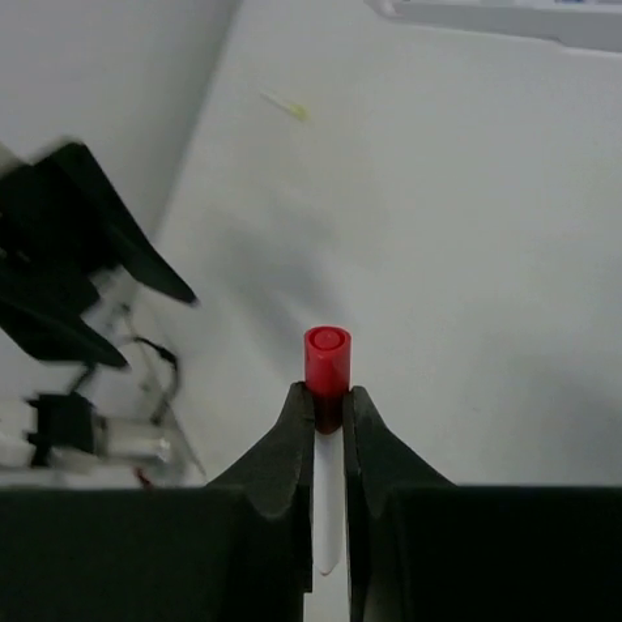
Give me the width of the red cap, please. No need to be exact.
11 mm
distance from camera to the red cap? No need to be exact.
131 mm
Compute the real length of the red cap. No need to be exact.
18 mm
